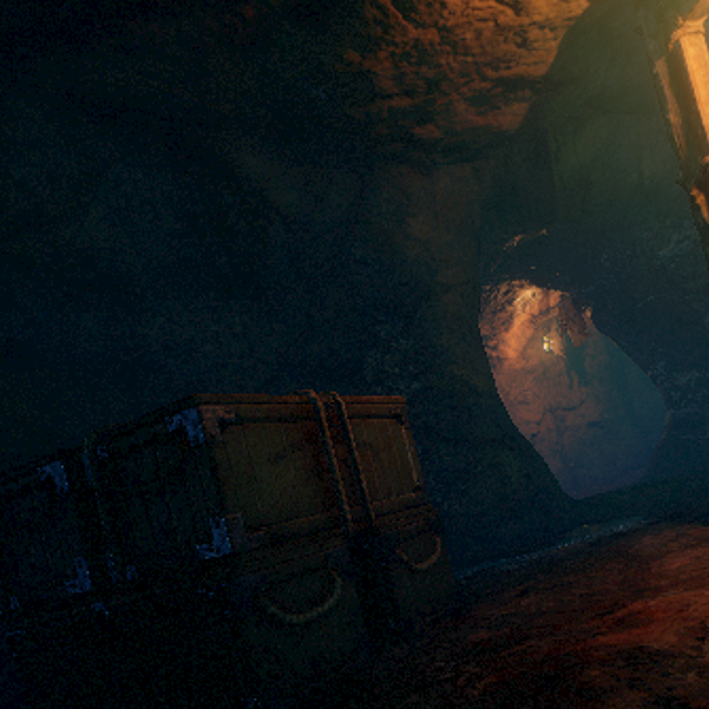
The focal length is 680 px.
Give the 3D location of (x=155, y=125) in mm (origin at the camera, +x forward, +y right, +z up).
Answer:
(7615, -1903, 2192)

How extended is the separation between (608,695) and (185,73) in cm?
647

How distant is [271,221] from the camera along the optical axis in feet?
27.3

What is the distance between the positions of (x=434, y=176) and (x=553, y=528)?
466cm

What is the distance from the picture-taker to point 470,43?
651 centimetres

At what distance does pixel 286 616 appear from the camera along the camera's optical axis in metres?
3.47

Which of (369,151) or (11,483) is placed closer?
(11,483)

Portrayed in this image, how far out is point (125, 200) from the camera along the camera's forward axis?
25.5 ft

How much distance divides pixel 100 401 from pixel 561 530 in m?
5.52

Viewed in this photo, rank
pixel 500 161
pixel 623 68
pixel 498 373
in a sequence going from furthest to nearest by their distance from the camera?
pixel 498 373 > pixel 500 161 > pixel 623 68

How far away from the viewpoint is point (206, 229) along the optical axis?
829 centimetres

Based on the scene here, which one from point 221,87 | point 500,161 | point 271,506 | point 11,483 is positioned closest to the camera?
point 271,506

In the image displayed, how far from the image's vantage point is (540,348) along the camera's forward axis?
18740 millimetres

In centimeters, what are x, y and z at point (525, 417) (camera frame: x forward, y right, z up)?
(1844, 480, -177)

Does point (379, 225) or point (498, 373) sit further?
point (498, 373)

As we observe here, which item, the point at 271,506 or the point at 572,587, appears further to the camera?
the point at 572,587

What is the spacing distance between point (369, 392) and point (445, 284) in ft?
5.80

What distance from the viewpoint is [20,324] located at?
7.76 metres

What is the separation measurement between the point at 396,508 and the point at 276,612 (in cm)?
144

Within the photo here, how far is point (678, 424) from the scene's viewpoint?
12923 mm

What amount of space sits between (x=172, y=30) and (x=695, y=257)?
8.43 m

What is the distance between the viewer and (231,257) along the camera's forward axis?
8419mm

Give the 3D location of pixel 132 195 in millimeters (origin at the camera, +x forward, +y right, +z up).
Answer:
(7772, -2210, 1551)
